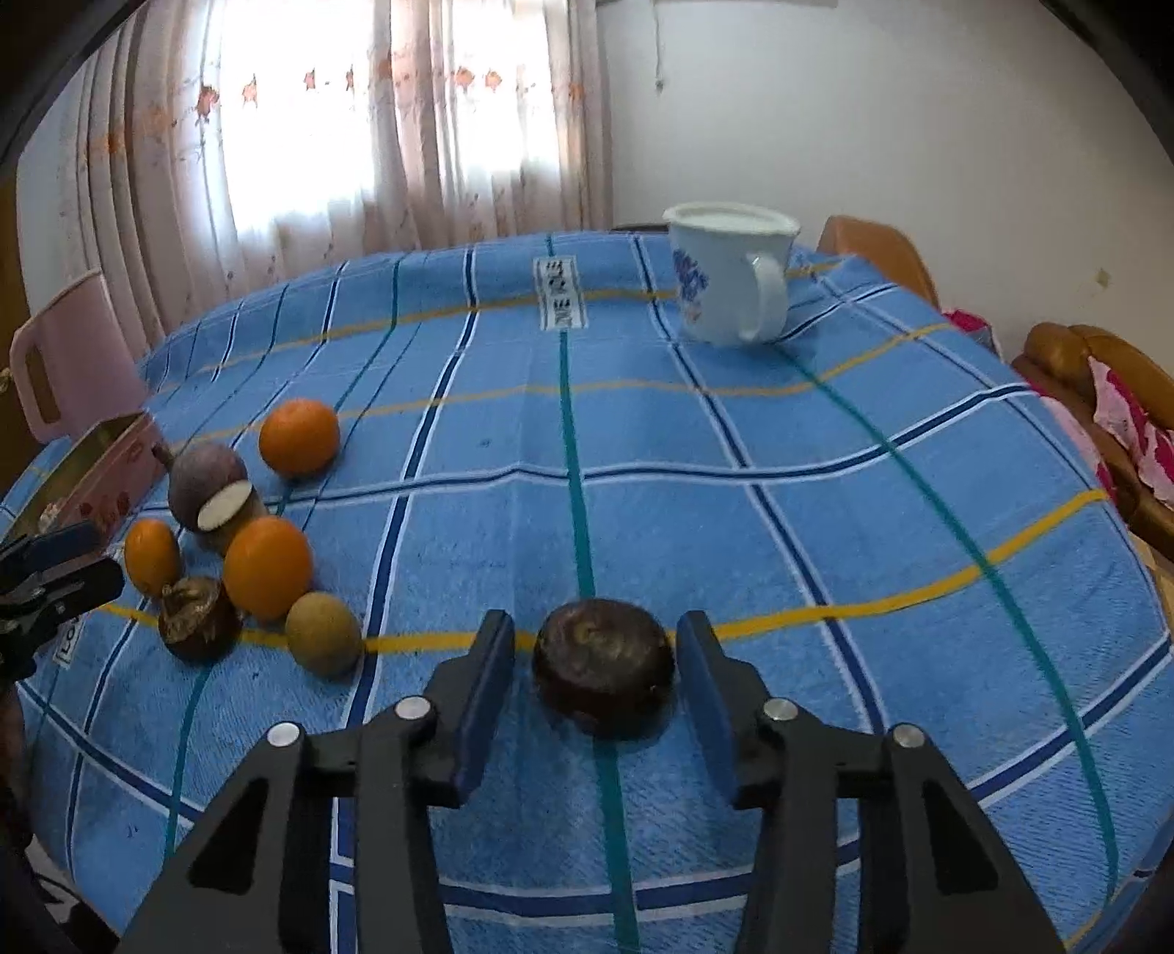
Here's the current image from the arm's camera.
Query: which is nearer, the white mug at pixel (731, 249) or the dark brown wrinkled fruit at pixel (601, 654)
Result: the dark brown wrinkled fruit
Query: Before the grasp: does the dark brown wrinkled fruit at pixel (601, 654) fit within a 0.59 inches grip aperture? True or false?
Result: false
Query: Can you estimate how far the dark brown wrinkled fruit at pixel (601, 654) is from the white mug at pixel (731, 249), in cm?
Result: Somewhere around 26.3 centimeters.
